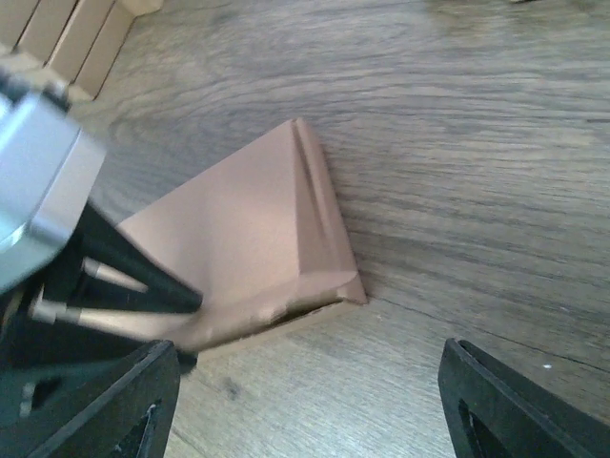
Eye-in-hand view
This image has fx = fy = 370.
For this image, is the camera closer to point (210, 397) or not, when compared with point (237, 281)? no
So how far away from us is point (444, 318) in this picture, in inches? approximately 8 in
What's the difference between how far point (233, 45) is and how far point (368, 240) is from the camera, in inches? approximately 6 in
